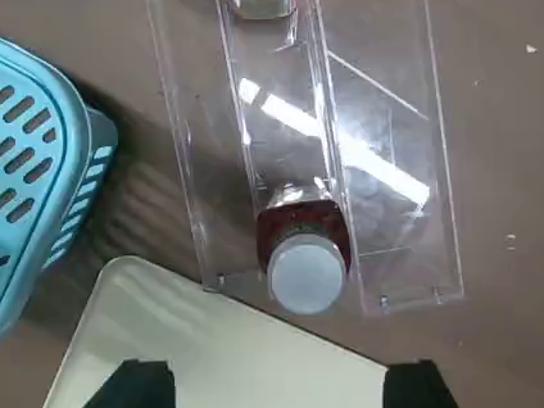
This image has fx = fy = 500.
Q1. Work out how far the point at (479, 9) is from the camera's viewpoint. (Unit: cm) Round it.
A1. 49 cm

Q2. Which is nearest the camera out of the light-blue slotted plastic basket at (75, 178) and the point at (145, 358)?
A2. the light-blue slotted plastic basket at (75, 178)

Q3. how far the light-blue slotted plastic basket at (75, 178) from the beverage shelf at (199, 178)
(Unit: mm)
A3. 180 mm

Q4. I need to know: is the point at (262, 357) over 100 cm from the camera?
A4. no

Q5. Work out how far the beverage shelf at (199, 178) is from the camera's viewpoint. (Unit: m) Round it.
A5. 0.52 m

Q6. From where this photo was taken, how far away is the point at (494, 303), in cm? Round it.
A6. 53 cm

